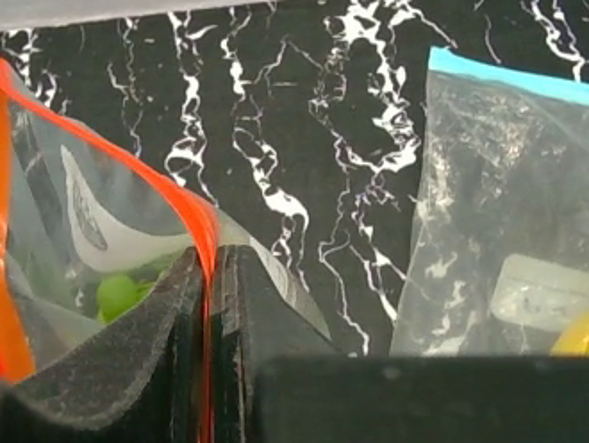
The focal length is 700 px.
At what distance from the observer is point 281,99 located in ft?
1.592

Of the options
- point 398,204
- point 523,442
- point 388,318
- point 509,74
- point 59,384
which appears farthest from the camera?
point 509,74

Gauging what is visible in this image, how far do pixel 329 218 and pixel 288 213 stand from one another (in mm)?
26

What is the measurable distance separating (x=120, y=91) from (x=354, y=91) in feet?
0.547

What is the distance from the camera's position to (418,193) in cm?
44.9

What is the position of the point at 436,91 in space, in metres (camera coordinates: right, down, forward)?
(0.095, -0.087, 0.475)

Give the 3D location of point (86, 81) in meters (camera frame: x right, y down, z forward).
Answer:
(-0.152, -0.102, 0.500)

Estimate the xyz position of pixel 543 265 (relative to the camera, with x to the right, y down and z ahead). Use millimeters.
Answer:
(146, 25, 424)

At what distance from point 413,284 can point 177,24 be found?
0.263 m

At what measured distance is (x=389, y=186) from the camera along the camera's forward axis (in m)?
0.451

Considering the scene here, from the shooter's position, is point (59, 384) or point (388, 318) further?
point (388, 318)

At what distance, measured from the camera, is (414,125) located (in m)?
0.471

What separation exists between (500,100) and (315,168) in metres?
0.133

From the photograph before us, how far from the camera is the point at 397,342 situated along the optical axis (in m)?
0.408

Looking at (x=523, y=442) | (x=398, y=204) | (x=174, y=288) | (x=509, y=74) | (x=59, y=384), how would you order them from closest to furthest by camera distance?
(x=523, y=442) < (x=59, y=384) < (x=174, y=288) < (x=398, y=204) < (x=509, y=74)

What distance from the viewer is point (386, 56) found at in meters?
0.497

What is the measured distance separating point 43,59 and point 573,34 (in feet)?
1.266

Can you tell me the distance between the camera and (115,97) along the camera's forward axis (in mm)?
493

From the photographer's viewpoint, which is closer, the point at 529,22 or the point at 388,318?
the point at 388,318

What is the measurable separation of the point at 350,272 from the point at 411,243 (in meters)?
0.041

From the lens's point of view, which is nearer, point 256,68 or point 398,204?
point 398,204

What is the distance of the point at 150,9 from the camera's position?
0.529 m

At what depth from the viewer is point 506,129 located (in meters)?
0.465
